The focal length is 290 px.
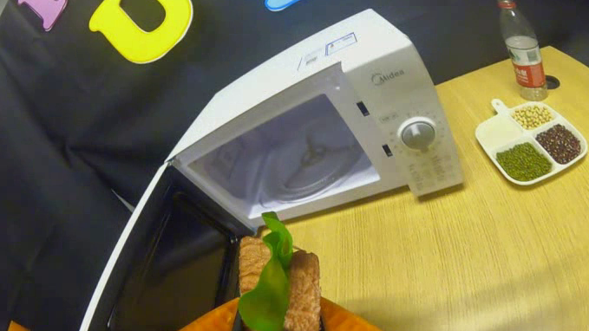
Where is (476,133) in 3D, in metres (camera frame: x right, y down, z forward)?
(0.297, -0.064, 0.380)

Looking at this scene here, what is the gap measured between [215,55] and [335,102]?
0.438 meters

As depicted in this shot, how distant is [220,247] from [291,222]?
0.459 ft

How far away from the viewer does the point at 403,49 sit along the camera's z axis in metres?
0.237

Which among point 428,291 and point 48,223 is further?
point 48,223

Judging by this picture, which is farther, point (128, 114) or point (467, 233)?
point (128, 114)

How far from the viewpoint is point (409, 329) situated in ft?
0.800

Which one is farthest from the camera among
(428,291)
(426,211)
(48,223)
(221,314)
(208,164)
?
(48,223)

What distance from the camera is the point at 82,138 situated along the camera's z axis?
712mm

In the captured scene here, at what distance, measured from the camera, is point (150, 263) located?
31.5cm

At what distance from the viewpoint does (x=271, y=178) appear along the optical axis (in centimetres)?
55.6

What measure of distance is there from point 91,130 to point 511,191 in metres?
1.039

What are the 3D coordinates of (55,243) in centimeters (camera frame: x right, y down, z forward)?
(-102.5, 35.9, 81.8)

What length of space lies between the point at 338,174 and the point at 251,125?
0.190 meters

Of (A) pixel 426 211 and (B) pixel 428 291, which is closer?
(B) pixel 428 291

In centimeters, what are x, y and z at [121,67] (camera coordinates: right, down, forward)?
(-47.4, -32.6, 62.6)

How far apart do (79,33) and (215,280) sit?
84.8cm

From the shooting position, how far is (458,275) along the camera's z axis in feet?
0.858

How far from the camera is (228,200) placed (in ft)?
1.611

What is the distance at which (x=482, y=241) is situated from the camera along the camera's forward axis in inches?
10.74

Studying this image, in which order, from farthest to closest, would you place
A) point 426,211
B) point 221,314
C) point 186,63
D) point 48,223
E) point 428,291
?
point 48,223 > point 186,63 > point 426,211 > point 428,291 > point 221,314

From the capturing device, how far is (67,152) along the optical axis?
727 millimetres

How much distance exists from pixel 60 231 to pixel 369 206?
3.833 feet
